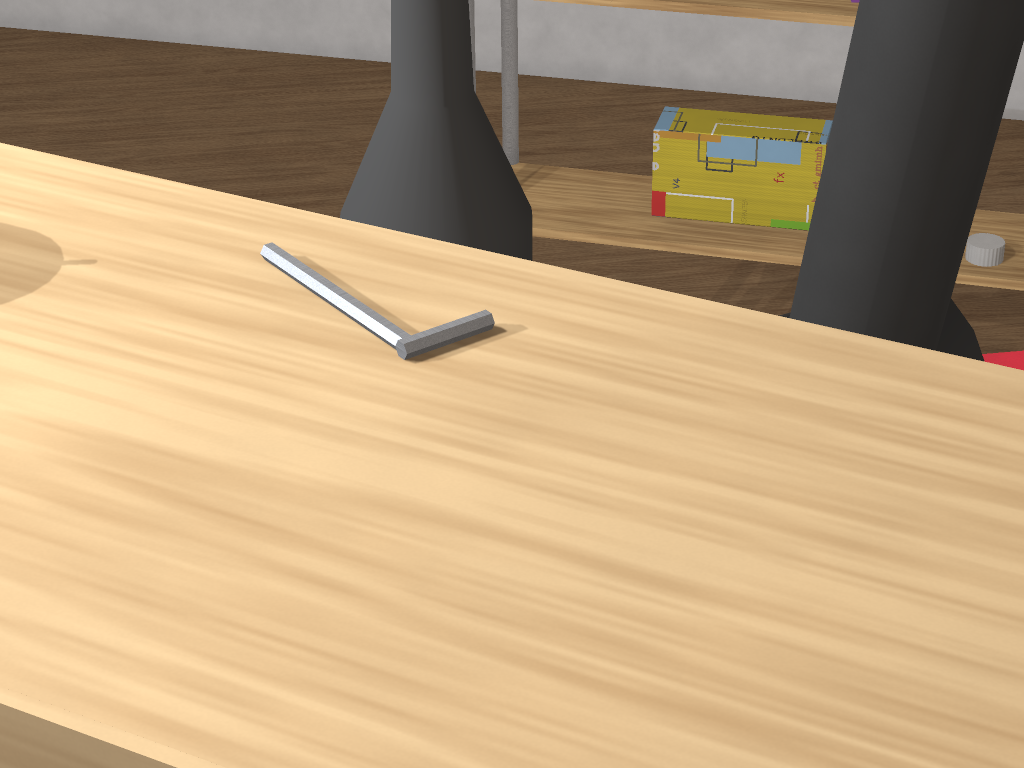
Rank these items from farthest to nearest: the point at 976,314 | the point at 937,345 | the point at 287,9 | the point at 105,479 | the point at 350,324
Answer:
the point at 287,9 > the point at 976,314 > the point at 937,345 > the point at 350,324 > the point at 105,479

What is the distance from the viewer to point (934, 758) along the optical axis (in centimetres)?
36.7

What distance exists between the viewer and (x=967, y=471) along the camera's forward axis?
0.45 meters

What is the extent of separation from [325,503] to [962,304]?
2.60m

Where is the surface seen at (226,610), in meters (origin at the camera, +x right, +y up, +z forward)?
(-0.057, -0.045, 0.408)

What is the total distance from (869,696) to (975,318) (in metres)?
2.60

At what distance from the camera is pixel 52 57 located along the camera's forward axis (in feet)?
12.64

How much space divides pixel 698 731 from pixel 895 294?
1.464ft

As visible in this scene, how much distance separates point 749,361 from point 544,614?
0.374 ft

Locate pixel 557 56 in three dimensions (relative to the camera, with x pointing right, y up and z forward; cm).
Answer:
(8.2, 59.1, 371.7)

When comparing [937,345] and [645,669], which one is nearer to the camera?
[645,669]

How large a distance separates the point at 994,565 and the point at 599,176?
173.2 cm

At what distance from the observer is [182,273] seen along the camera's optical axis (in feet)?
1.77

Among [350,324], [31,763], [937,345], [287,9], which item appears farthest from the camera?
[287,9]

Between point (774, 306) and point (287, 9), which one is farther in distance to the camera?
point (287, 9)

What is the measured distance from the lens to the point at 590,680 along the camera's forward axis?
0.39 meters

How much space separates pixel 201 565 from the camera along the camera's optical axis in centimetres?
42.1

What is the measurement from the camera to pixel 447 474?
451 millimetres

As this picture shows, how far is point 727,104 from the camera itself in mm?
3617

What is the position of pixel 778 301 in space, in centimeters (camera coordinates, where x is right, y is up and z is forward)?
(38.3, 11.9, 295.9)

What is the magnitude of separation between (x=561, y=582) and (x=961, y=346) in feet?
1.53

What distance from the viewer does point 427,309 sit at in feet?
1.70
